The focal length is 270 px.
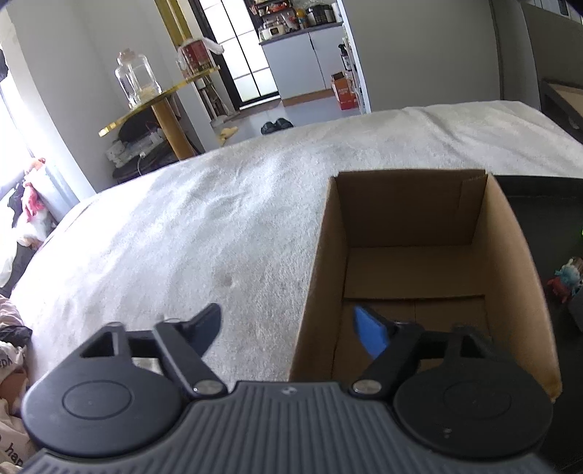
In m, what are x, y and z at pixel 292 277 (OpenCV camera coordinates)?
(0.006, 0.039, 0.299)

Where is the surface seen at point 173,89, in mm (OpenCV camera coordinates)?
(-372, -500, 732)

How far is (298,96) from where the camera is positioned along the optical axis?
2502 mm

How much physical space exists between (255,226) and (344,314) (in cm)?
21.0

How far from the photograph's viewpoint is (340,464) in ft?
0.119

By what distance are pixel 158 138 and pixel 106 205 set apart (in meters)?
0.760

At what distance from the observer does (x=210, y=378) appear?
0.205 feet

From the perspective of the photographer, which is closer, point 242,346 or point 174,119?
point 242,346

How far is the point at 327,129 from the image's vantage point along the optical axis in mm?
617

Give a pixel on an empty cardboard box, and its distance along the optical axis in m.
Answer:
(411, 262), 0.250 m

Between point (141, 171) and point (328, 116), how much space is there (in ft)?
4.857

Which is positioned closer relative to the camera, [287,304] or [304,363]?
[304,363]

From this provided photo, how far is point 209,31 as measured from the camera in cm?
238.0

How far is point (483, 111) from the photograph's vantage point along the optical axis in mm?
460

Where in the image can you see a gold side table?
[160, 105]

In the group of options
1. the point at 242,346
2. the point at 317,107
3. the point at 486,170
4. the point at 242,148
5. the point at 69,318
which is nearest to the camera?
the point at 242,346

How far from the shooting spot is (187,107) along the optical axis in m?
1.532

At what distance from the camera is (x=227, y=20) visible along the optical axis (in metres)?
2.286

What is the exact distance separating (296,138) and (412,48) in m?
1.128

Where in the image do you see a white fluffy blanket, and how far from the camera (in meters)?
(203, 226), 0.448 meters
